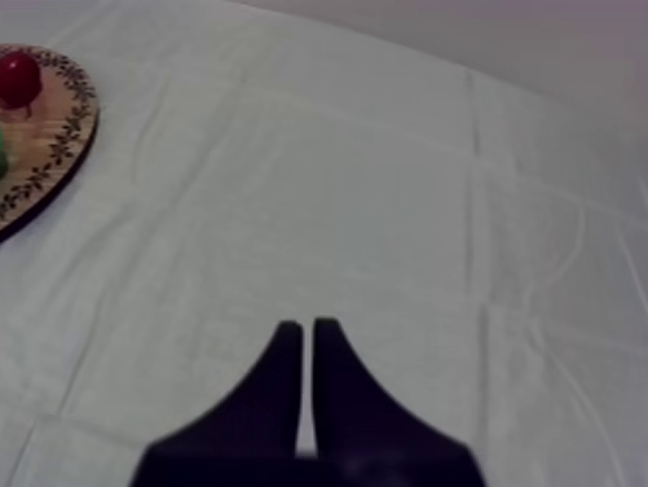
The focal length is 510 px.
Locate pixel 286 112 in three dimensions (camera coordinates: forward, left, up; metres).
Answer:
(0.449, 0.034, 0.120)

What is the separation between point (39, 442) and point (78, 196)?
0.186 metres

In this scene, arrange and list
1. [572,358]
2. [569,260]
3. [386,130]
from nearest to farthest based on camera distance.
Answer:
[572,358], [569,260], [386,130]

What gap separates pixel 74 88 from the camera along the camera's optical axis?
406mm

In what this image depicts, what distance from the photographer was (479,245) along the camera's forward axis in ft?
1.268

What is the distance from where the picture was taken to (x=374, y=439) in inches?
2.54

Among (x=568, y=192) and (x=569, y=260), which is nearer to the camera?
(x=569, y=260)

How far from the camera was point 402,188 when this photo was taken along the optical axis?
0.411 meters

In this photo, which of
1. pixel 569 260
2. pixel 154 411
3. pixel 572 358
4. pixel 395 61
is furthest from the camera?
pixel 395 61

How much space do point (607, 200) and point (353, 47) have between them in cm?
33.5

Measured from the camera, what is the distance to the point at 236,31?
53.6 centimetres

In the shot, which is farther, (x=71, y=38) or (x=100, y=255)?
(x=71, y=38)

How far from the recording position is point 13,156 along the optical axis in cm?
34.6

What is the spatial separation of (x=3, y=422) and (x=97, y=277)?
0.370 feet

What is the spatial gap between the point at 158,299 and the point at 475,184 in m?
0.289

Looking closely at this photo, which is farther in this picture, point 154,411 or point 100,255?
point 100,255

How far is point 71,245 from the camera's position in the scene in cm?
31.2

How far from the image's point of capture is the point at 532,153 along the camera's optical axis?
1.635ft

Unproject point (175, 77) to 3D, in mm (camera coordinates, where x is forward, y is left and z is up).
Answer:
(458, 145, 163)

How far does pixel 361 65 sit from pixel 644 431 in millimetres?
454

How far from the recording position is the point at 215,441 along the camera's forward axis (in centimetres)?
6.2

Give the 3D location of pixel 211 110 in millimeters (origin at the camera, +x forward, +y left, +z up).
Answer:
(432, 101, 119)

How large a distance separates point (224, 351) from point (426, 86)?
0.386 m
